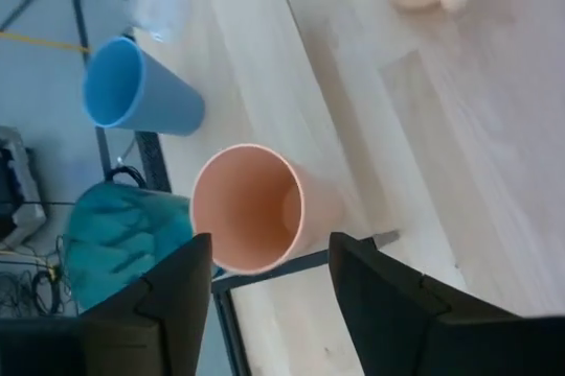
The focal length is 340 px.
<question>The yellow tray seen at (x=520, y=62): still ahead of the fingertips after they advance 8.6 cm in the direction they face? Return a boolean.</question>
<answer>I don't see any yellow tray in this image.</answer>
